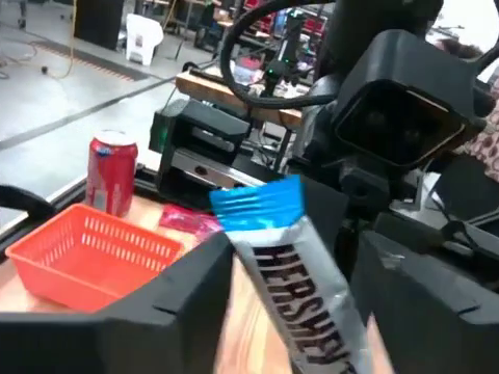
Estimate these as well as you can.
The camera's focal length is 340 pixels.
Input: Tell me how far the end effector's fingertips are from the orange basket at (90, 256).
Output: 405 mm
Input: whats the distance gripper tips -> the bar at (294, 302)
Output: 21 mm
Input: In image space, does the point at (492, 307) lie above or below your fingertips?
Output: below
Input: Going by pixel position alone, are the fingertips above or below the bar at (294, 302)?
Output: above
